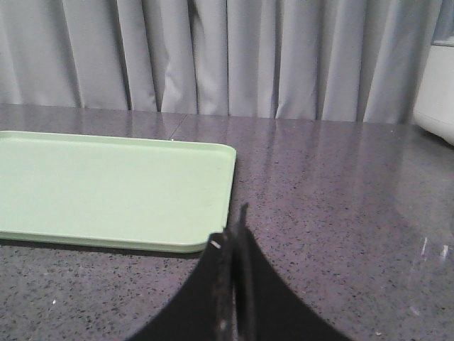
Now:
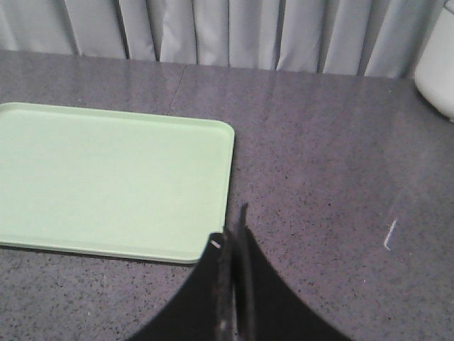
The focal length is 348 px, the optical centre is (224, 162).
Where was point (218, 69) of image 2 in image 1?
[218, 117]
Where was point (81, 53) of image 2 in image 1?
[84, 106]
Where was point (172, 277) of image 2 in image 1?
[164, 268]
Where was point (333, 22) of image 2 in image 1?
[327, 69]
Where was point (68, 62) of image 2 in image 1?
[70, 111]
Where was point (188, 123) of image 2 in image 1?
[187, 147]
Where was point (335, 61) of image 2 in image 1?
[333, 107]
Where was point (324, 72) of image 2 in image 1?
[323, 118]
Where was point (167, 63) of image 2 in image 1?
[168, 113]
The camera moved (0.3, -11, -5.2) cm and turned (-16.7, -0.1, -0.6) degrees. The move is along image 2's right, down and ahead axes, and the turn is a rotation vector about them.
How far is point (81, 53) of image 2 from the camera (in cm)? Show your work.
In image 1: (84, 106)
Lens distortion: small
Without the rotation = (84, 106) rotated by (16.7, 0.1, 0.6) degrees = (72, -8)
Disparity in y = -8 - 53 = -61 px
Pixels from centre = -8 - 162 = -170 px
Depth = (focal length * move down - pixels from centre * move ahead) / disparity = (348 * (-11) - (-170) * (-5.2)) / (-61) = (-3828 - 884) / (-61) = -4712 / (-61) = 77.2 cm
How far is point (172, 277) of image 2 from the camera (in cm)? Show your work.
In image 1: (164, 268)
Lens distortion: small
Without the rotation = (164, 268) rotated by (16.7, 0.1, 0.6) degrees = (167, 163)
Disparity in y = 163 - 277 = -114 px
Pixels from centre = 163 - 162 = 1 px
Depth = (focal length * move down - pixels from centre * move ahead) / disparity = (348 * (-11) - 1 * (-5.2)) / (-114) = (-3828 - (-5.2)) / (-114) = -3822.8 / (-114) = 33.5 cm
